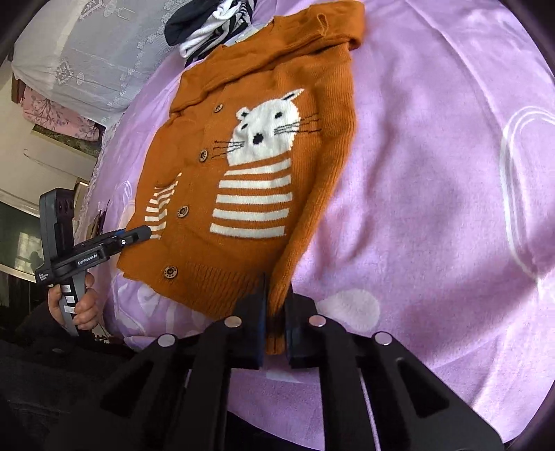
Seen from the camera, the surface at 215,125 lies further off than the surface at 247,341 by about 131 mm.
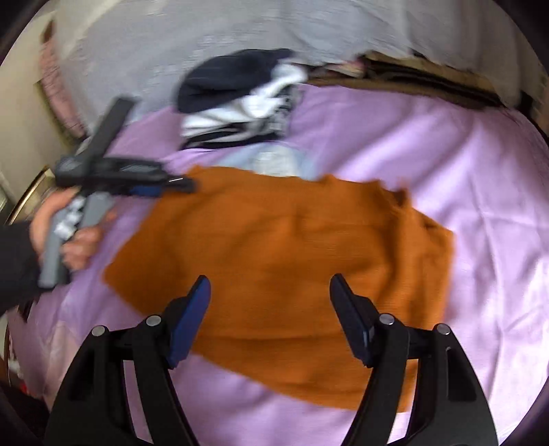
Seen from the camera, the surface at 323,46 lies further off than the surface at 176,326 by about 292 mm.
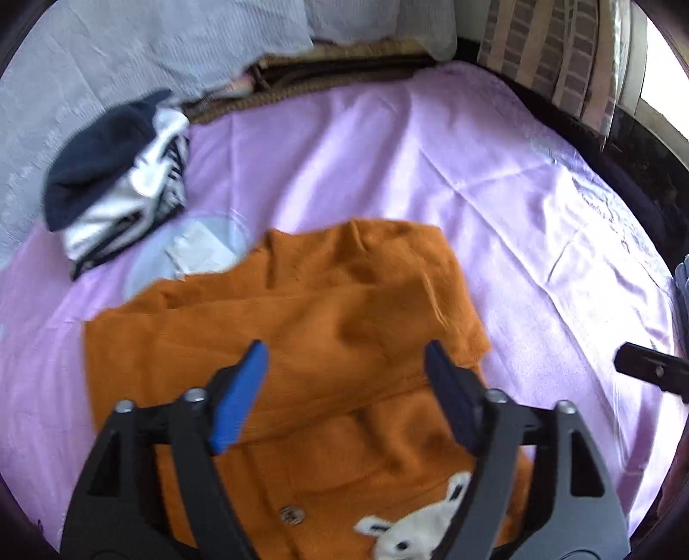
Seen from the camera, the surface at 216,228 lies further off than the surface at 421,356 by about 97 mm.
